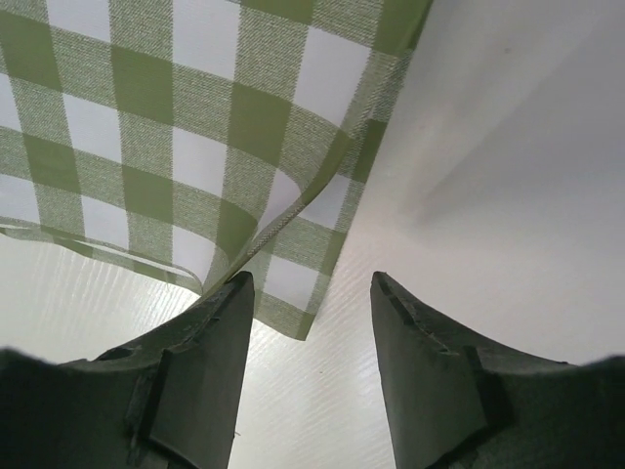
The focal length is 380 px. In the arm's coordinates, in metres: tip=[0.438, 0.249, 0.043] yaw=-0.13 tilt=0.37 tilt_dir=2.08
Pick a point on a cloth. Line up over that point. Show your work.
Cloth: pixel (189, 142)
Going straight down, the gripper lands at: (325, 235)
Gap right in the image ≈ -0.059 m
Gap up in the image ≈ 0.039 m
Image right, in the arm's axes = (cos(yaw), sin(yaw)) = (cos(-0.13), sin(-0.13)) = (0.992, -0.130)
Image up, in the arm's axes = (-sin(yaw), cos(yaw)) = (0.130, 0.992)
Move = gap right × image right + gap up × image up = -0.059 × (0.992, -0.130) + 0.039 × (0.130, 0.992) = (-0.053, 0.046) m
New position = tip + move = (0.438, 0.249) + (-0.053, 0.046) = (0.385, 0.295) m
Distance to move = √((-0.053)² + 0.046²) = 0.070 m
Lined up already (within 0.02 m)? 0.070 ≥ 0.02, so no
